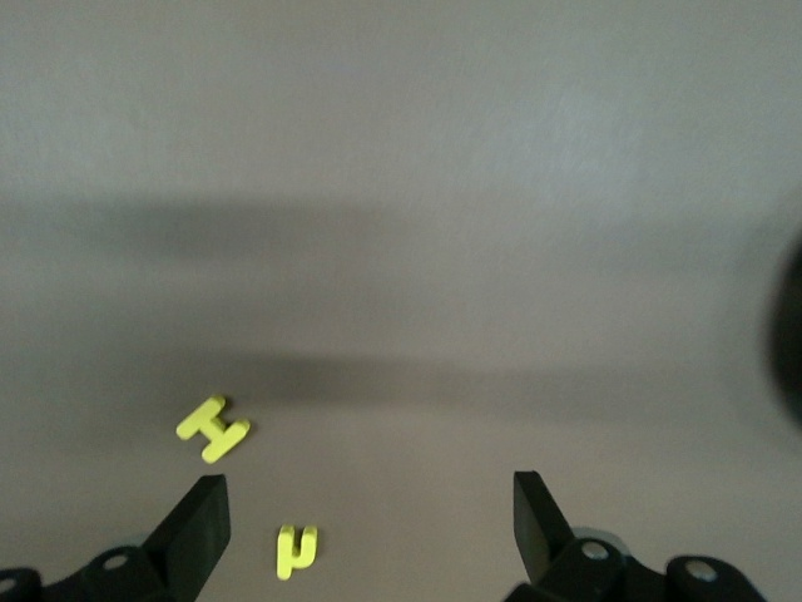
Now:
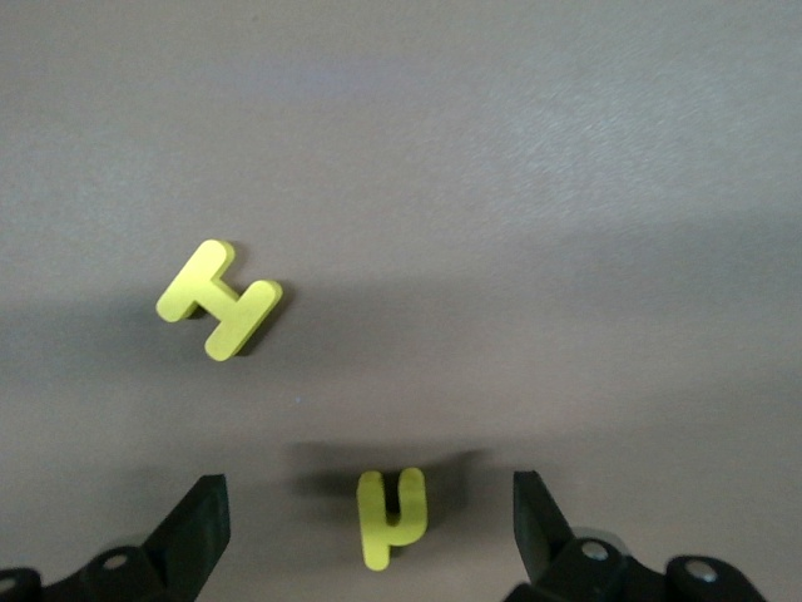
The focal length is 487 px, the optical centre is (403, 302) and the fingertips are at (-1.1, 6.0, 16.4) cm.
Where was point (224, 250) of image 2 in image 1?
[220, 405]
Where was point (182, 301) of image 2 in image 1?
[191, 429]
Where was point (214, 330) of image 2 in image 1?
[208, 445]
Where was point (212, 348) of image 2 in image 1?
[206, 455]
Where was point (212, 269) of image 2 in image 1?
[211, 415]
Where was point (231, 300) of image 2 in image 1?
[220, 432]
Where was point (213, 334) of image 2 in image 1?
[207, 447]
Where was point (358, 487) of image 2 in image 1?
[279, 533]
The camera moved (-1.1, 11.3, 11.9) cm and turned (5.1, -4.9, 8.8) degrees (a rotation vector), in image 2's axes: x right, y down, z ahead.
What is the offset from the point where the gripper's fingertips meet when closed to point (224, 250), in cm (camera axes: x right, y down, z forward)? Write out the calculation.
Same point in image 1: (220, 405)
Lens distortion: small
Without the rotation = (220, 405) rotated by (-5.1, 4.9, -8.8) degrees = (283, 472)
Shift in y = 472 - 250 = 222 px
Pixels from centre = 472 - 302 = 170 px
Depth = (focal length · move down - pixels from centre · move ahead) / shift = (487 · 11.3 - 170 · 11.9) / 222 = (5503.1 - 2023) / 222 = 3480.1 / 222 = 15.7 cm
Right of the camera = (x - centre x) · depth / focal length = (224 - 403) · 15.7 / 487 = -5.8 cm
Down from the camera = (y - centre y) · depth / focal length = (250 - 302) · 15.7 / 487 = -1.7 cm
From the fingertips = (right, down, depth) - fingertips = (-5.8, -1.7, 15.7) - (-1.1, 6.0, 16.4) = (-4.7, -7.7, -0.7) cm
Is that point where the fingertips would close? no
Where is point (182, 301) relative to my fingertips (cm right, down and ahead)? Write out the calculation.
Same point in image 1: (191, 429)
Lens distortion: small
Without the rotation = (191, 429) rotated by (-5.1, 4.9, -8.8) degrees = (258, 500)
Shift in y = 500 - 301 = 199 px
Pixels from centre = 500 - 302 = 198 px
Depth = (focal length · move down - pixels from centre · move ahead) / shift = (487 · 11.3 - 198 · 11.9) / 199 = (5503.1 - 2356.2) / 199 = 3146.9 / 199 = 15.8 cm
Right of the camera = (x - centre x) · depth / focal length = (182 - 403) · 15.8 / 487 = -7.2 cm
Down from the camera = (y - centre y) · depth / focal length = (301 - 302) · 15.8 / 487 = 0.0 cm
From the fingertips = (right, down, depth) - fingertips = (-7.2, 0.0, 15.8) - (-1.1, 6.0, 16.4) = (-6.1, -6.0, -0.6) cm
Is that point where the fingertips would close? no
